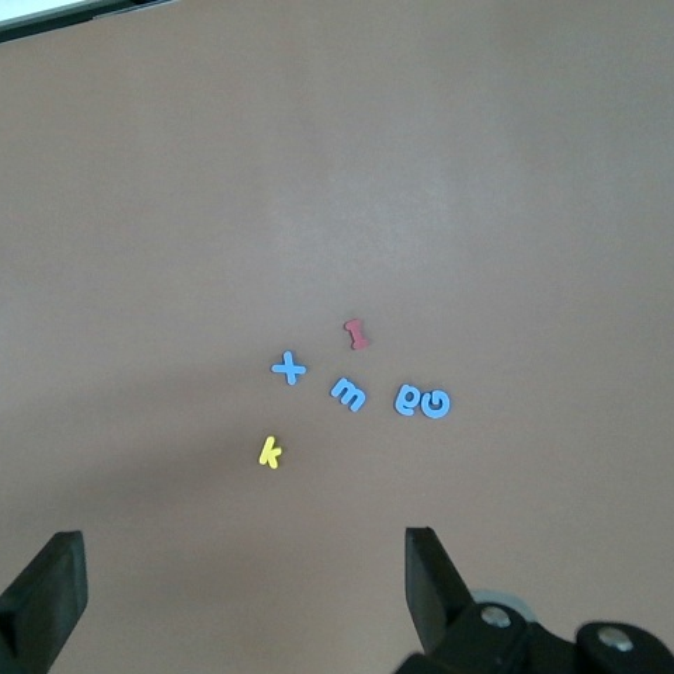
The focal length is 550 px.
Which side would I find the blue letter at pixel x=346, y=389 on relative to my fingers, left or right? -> Should be right.
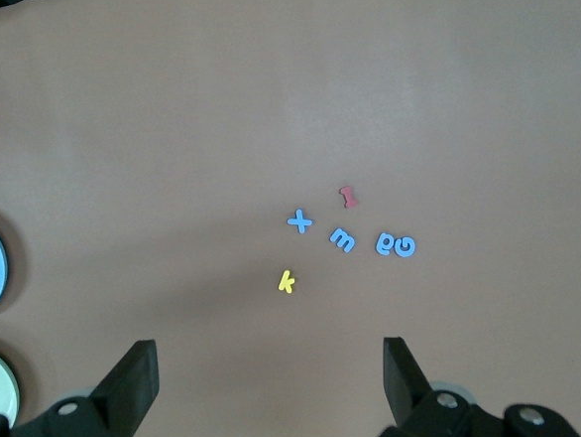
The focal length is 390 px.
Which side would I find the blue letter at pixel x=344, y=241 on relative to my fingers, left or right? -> Should be right.
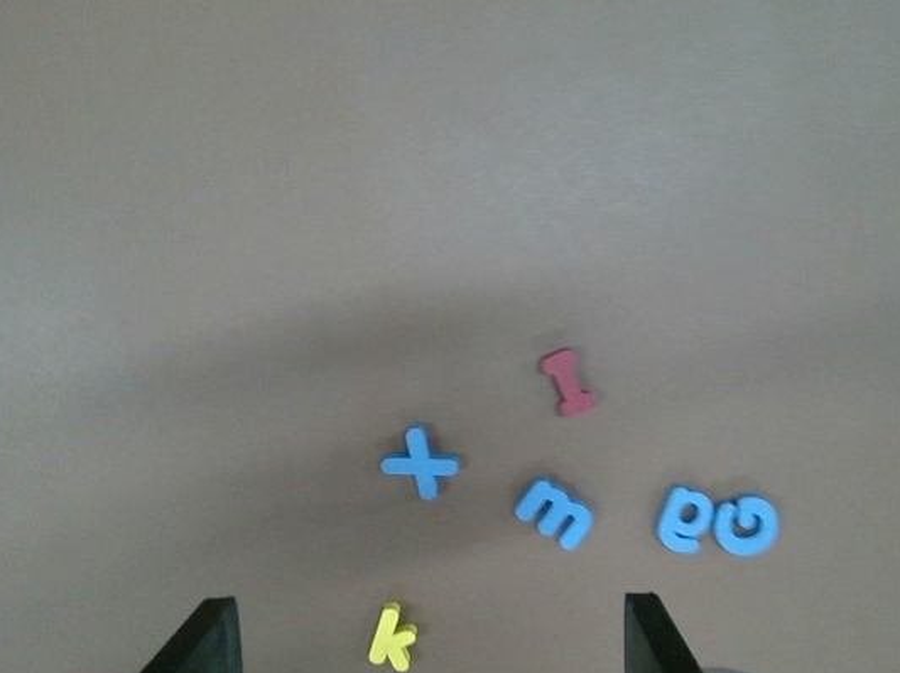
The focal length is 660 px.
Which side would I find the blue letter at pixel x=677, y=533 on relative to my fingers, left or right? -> Should be right.
